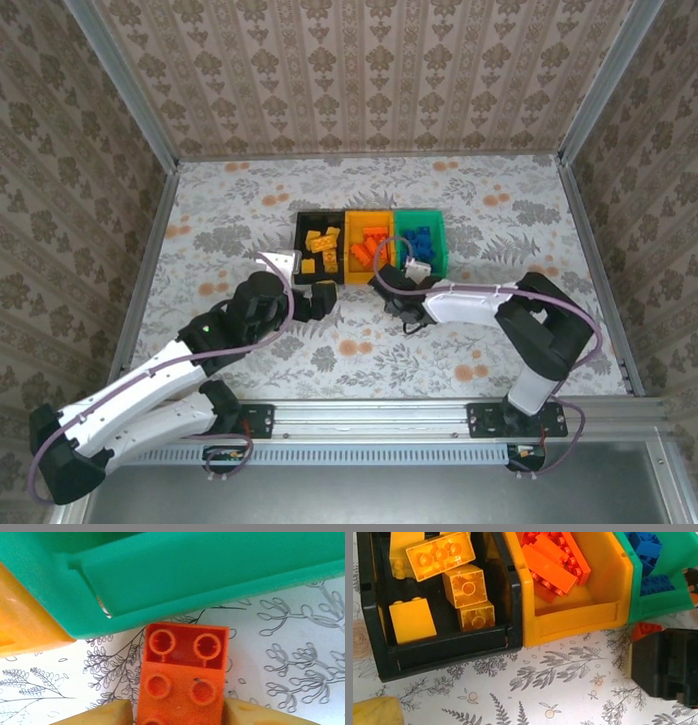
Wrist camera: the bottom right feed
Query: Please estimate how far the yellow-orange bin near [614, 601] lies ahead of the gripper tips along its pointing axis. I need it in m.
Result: Approx. 0.22 metres
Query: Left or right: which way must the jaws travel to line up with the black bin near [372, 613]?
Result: Left
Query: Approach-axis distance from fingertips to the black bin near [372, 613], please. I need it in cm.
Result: Approx. 12 centimetres
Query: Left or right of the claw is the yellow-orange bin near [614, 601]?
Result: Right
